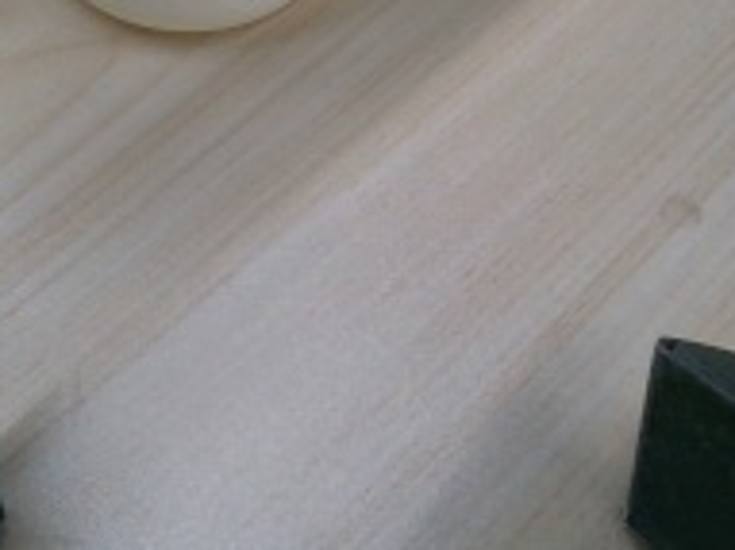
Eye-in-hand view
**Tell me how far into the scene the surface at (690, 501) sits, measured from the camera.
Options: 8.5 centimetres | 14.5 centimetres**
8.5 centimetres

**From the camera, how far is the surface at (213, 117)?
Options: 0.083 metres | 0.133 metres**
0.133 metres

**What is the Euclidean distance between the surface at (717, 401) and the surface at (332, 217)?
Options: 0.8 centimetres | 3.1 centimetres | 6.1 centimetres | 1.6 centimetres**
6.1 centimetres

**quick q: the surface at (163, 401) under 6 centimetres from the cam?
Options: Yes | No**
No

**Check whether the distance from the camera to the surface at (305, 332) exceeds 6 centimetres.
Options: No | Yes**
Yes

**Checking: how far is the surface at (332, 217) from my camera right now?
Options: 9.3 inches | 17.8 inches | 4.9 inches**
4.9 inches

